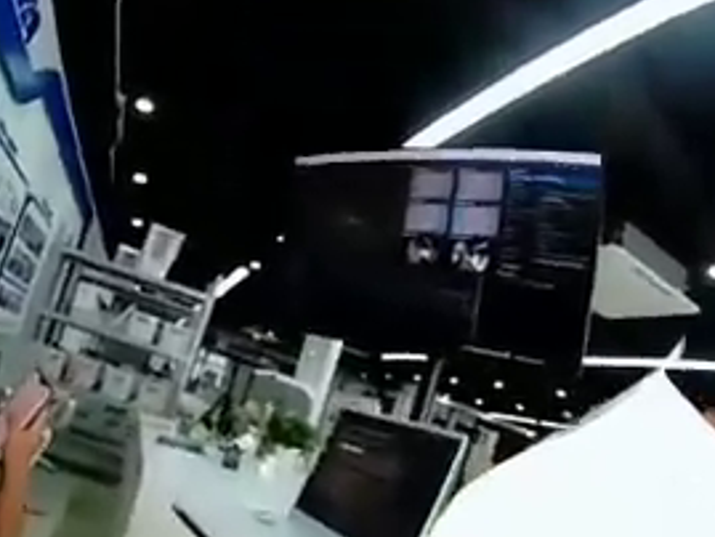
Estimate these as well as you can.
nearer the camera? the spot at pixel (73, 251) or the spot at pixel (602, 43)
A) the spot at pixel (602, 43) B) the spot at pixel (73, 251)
A
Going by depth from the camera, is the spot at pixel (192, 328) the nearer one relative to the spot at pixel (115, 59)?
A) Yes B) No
B
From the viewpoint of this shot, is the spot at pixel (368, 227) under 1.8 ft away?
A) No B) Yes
A
